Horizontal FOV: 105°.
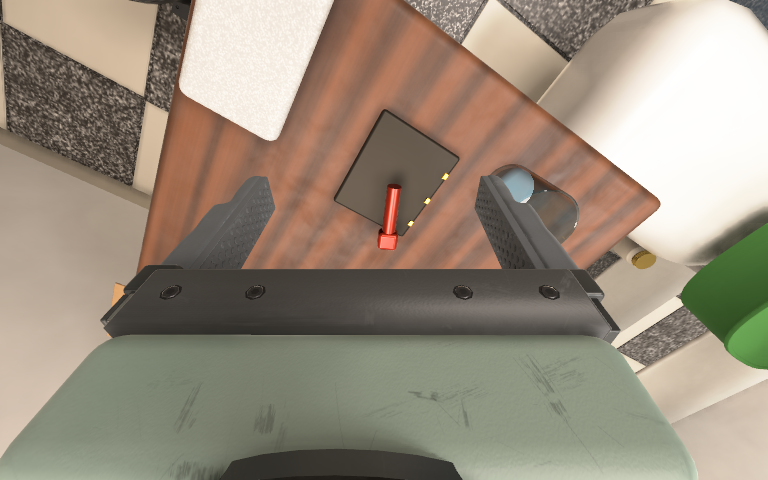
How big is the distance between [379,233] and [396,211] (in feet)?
0.114

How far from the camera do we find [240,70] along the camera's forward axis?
10.73 inches

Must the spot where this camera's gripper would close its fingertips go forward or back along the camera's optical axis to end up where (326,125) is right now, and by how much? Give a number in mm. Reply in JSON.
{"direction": "forward", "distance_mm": 156}

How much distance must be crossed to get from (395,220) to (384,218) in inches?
0.51

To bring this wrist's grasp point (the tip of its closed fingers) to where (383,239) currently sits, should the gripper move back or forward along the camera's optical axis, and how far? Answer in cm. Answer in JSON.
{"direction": "forward", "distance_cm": 19.0}

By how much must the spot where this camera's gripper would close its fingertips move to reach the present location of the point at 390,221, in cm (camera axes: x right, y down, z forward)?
(1.3, 0.5, 18.0)

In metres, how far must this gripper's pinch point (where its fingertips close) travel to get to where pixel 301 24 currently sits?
0.194

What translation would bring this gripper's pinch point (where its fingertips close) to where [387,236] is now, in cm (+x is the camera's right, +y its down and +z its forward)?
(0.9, 2.2, 18.8)

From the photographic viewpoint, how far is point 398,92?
300 mm

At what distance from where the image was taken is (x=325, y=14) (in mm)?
255

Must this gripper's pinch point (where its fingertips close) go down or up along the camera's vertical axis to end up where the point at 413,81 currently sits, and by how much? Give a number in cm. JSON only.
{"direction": "up", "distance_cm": 13.1}

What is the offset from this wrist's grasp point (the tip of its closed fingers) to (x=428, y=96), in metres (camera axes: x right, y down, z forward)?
(0.050, -0.120, 0.140)

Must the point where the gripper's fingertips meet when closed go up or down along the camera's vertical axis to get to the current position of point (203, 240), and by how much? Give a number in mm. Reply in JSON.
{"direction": "down", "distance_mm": 26}

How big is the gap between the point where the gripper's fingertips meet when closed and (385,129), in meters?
0.175

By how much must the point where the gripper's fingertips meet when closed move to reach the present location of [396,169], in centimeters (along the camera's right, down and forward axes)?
(1.9, -5.3, 17.2)

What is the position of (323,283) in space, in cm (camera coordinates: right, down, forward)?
(-1.5, 1.1, 7.5)

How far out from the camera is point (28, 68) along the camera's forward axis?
948mm

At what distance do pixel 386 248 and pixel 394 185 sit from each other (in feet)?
0.252

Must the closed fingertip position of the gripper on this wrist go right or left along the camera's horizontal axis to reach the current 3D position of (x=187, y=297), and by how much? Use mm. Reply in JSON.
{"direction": "left", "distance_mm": 42}

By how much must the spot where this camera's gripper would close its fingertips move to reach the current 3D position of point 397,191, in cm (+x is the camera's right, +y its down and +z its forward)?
(2.0, -2.7, 16.2)
